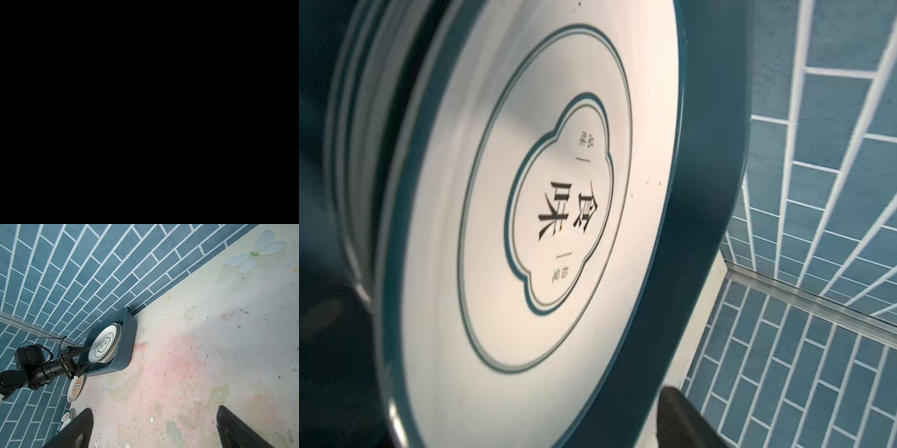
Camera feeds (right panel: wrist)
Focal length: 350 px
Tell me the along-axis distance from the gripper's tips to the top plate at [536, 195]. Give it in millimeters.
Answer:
41 millimeters.
